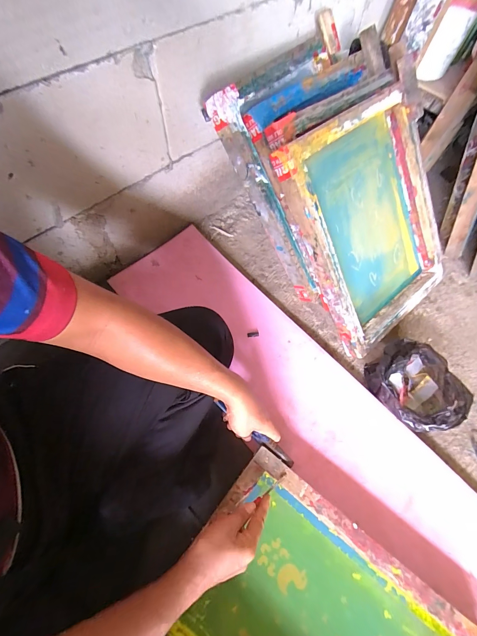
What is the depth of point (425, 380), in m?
0.542
